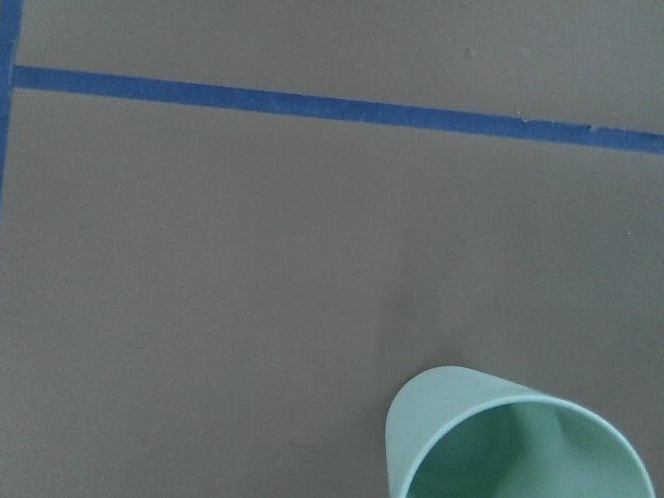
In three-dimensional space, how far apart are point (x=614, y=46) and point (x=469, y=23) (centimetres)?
7.2 cm
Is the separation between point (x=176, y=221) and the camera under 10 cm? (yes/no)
No.
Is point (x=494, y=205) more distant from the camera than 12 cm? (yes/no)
Yes.
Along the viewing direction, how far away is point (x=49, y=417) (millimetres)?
About 223 mm.
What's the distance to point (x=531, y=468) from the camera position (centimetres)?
Around 21.9 cm.
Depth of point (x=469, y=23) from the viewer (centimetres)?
23.6 cm or so.
